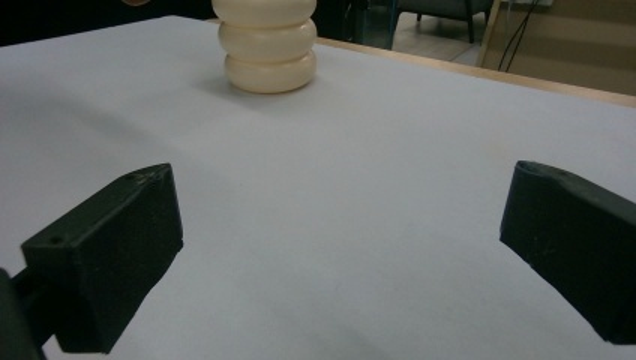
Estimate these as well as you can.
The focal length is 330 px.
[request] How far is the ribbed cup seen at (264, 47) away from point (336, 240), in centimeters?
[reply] ~21.4 cm
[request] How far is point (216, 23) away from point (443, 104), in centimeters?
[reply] ~50.1 cm
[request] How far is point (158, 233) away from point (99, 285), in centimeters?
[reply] ~2.0 cm
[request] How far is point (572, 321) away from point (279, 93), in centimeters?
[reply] ~29.9 cm
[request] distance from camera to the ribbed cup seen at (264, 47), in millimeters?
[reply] 311 mm, roughly.
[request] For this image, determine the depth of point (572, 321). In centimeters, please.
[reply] It's 14.4 cm away.
